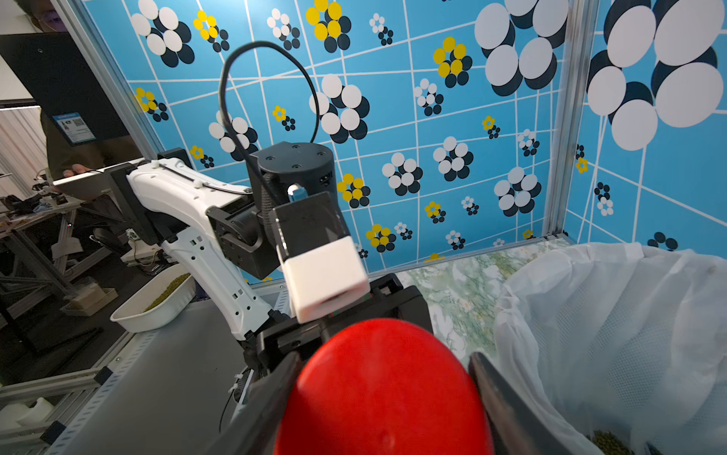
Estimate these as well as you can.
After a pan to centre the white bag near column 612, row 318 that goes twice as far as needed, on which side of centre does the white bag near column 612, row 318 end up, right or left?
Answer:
left
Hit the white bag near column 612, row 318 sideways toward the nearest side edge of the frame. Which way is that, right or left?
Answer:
right
